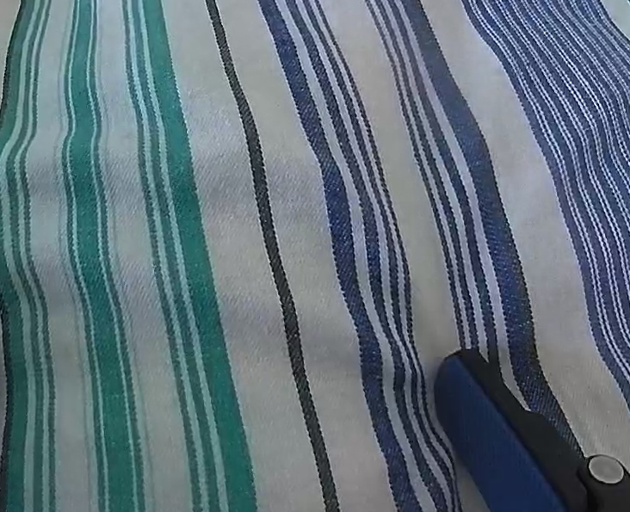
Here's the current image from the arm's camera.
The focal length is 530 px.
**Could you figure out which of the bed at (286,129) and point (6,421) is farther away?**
The bed at (286,129).

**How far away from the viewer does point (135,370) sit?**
98 millimeters.

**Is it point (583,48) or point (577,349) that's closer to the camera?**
Point (577,349).

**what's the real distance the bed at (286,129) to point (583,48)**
97 millimeters.

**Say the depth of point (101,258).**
105 millimeters.

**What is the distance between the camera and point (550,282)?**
113 millimeters.

